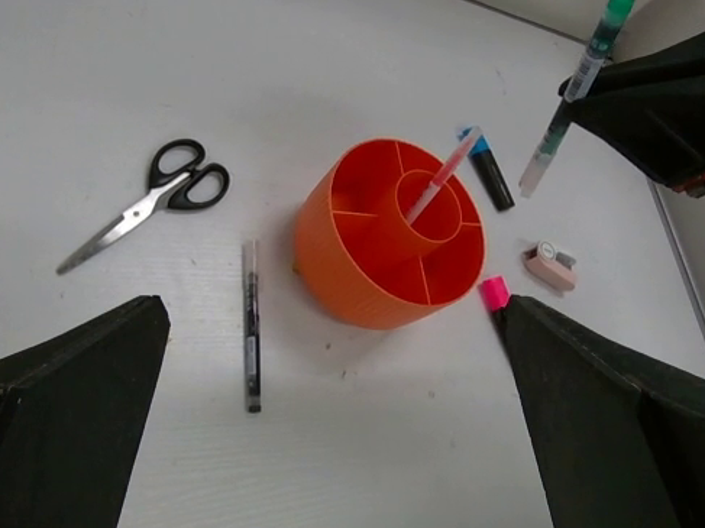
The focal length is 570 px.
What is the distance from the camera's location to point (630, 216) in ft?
2.56

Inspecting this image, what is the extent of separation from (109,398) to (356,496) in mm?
369

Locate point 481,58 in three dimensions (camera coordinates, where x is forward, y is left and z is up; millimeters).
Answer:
(749, -173, 276)

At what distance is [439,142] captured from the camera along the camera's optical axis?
645 millimetres

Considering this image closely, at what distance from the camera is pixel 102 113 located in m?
0.46

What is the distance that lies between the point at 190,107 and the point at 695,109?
39.6 cm

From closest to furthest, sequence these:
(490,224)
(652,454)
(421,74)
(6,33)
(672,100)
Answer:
(652,454)
(672,100)
(6,33)
(490,224)
(421,74)

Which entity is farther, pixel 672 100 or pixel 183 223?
pixel 183 223

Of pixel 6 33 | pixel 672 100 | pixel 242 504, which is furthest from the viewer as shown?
pixel 6 33

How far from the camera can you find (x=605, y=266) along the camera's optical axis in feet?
2.33

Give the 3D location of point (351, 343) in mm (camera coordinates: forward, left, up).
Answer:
(494, 1, -69)

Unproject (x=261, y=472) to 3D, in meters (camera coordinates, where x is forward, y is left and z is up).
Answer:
(0.419, 0.067, -0.152)

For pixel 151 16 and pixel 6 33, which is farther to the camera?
pixel 151 16

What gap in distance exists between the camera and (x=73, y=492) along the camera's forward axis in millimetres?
103

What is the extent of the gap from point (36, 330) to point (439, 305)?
28.2 cm

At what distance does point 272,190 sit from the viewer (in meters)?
0.51

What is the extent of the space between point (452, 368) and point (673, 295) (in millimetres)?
411

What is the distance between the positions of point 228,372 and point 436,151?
347mm

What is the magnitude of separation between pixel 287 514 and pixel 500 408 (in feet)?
0.76

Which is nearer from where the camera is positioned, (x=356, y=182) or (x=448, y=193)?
(x=448, y=193)

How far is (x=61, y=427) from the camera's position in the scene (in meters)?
0.10

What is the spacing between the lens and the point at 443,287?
475 mm

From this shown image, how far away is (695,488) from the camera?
0.07 m
